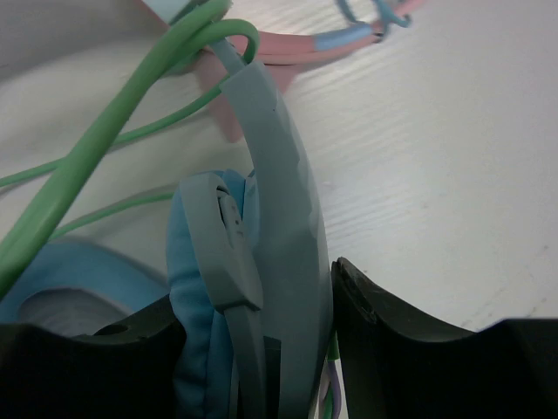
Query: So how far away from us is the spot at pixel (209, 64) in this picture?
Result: 15.7 centimetres
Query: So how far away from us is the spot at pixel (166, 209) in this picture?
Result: 18.4 centimetres
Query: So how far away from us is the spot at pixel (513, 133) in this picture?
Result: 18.0 centimetres
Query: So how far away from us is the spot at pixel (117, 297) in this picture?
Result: 18.3 centimetres
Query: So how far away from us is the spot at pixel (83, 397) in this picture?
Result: 4.5 centimetres
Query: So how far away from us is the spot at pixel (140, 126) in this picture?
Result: 16.8 centimetres
